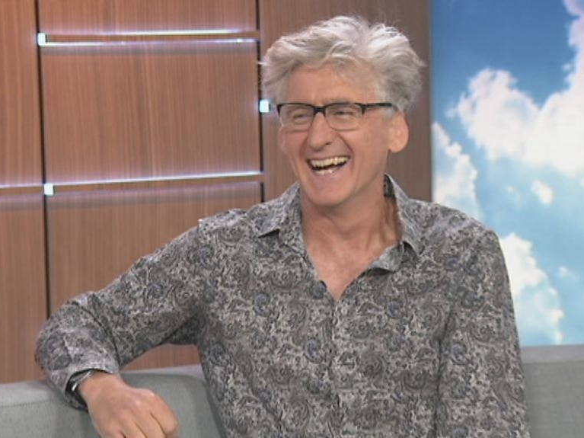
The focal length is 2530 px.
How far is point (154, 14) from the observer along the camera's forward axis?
785 cm

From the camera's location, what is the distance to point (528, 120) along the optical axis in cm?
851

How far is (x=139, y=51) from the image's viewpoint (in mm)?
7791

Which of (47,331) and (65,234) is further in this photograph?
(65,234)

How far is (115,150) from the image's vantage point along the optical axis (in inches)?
304

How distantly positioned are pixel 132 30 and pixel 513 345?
4.05 metres

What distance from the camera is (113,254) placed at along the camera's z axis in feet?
25.7

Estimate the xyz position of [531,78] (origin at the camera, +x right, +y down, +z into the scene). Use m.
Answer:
(0.80, -0.47, 8.50)

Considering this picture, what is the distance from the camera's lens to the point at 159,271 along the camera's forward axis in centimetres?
405

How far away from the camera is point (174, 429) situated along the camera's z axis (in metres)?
3.47

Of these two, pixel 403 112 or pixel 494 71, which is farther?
pixel 494 71

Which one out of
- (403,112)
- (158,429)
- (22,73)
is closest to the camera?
(158,429)

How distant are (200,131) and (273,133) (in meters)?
0.34

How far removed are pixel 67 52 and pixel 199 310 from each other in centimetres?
355

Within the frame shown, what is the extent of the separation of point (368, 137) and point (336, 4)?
14.4ft

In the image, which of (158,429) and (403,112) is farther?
(403,112)

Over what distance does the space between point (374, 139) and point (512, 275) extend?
14.9 feet

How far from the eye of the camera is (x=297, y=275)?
13.2ft

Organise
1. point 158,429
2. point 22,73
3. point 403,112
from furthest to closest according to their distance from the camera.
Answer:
point 22,73
point 403,112
point 158,429

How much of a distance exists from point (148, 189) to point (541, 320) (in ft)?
4.97

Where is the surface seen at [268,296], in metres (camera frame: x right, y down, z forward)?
(-0.04, 0.12, 4.02)

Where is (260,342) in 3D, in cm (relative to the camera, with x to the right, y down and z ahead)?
(-5, 19, 397)

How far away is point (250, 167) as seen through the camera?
8210 mm
